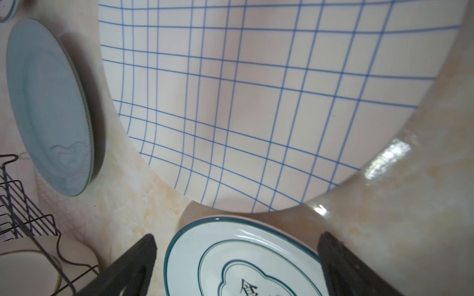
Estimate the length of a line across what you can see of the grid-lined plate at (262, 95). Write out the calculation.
Real span ~ 23.7 cm
Edge pixels: (115, 106), (416, 106)
Span in pixels = 416 - 115 = 301 px
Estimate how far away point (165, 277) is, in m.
0.188
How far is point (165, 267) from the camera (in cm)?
18.4
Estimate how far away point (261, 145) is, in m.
0.125
